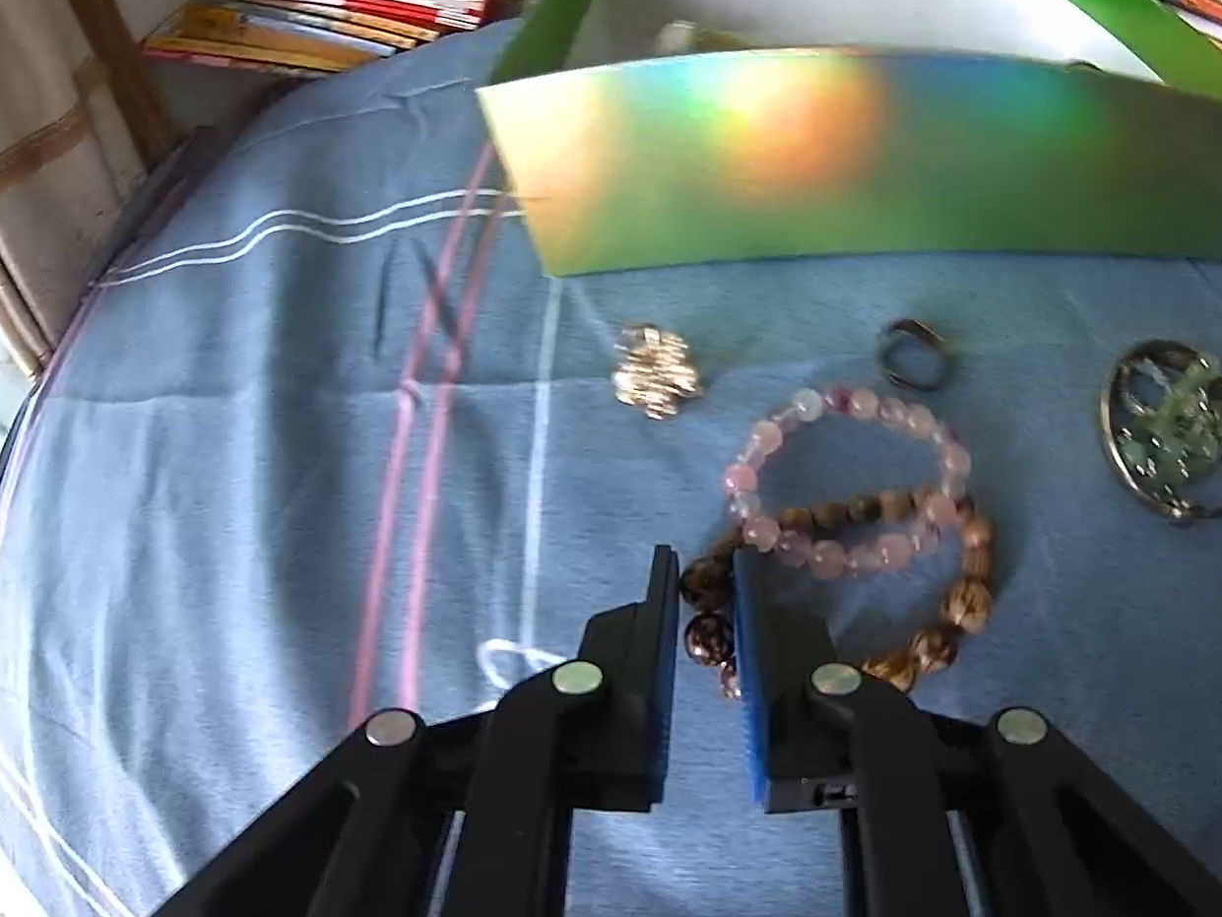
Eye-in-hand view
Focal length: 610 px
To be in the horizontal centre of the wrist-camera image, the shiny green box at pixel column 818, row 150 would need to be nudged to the left.
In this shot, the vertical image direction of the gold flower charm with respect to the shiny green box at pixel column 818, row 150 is down.
